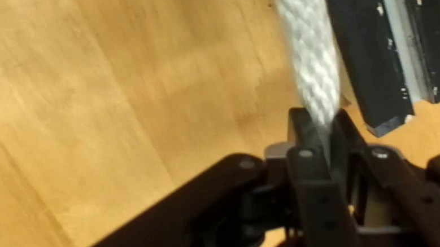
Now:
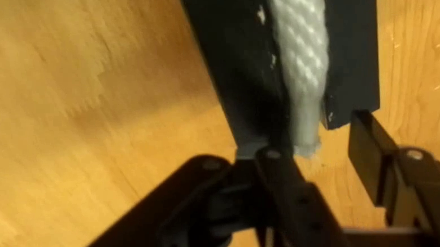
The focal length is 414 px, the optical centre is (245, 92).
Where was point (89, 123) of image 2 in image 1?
[248, 127]
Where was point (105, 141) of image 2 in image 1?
[257, 142]
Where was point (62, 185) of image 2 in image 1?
hidden
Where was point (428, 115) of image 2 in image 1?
out of view
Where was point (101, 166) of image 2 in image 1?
hidden
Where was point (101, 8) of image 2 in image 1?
[260, 39]
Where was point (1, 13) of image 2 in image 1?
[203, 44]
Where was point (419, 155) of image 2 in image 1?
on the gripper
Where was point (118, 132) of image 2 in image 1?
[266, 135]
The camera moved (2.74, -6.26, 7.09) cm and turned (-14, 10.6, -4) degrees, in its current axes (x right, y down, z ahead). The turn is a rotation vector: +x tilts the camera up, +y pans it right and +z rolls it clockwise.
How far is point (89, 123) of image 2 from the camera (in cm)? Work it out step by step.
In image 1: (248, 127)
Lens distortion: small
Without the rotation = (248, 127) rotated by (14, -10.6, 4) degrees = (171, 22)
Parallax in y = 22 − 123 = -101 px
Pixels from centre = 22 − 92 = -70 px
Depth = (focal length × move down − pixels from centre × move ahead) / parallax = (414 × (-6.26) − (-70) × 7.09) / (-101) = (-2591.64 − (-496.3)) / (-101) = -2095.34 / (-101) = 20.7 cm
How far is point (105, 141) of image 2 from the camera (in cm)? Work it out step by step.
In image 1: (257, 142)
Lens distortion: small
Without the rotation = (257, 142) rotated by (14, -10.6, 4) degrees = (180, 38)
Parallax in y = 38 − 141 = -103 px
Pixels from centre = 38 − 92 = -54 px
Depth = (focal length × move down − pixels from centre × move ahead) / parallax = (414 × (-6.26) − (-54) × 7.09) / (-103) = (-2591.64 − (-382.86)) / (-103) = -2208.78 / (-103) = 21.4 cm
